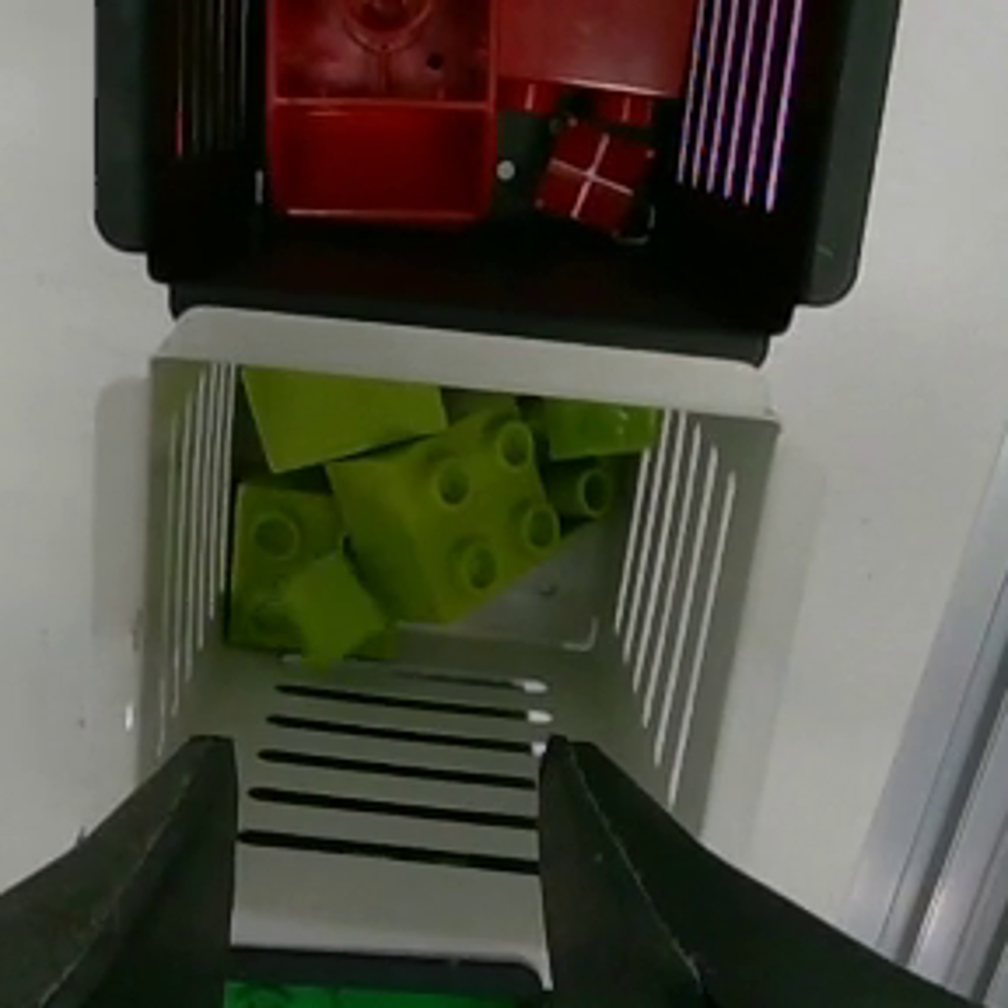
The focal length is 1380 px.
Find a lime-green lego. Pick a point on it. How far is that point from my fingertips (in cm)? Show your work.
Where the fingertips would meet: at (384, 763), depth ≈ 14.9 cm
Lime-green lego: at (309, 421), depth ≈ 23.4 cm
Forward = object depth − fingertip depth = 23.4 − 14.9 = 8.5 cm
Right of the fingertips ≈ -1.4 cm
Down from the fingertips ≈ -4.6 cm
Total distance = √(forward² + right² + down²) = √(8.5² + (-1.4)² + (-4.6)²) = 9.8 cm
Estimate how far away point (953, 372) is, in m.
0.268
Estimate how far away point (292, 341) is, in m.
0.156
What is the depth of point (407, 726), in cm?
24.1
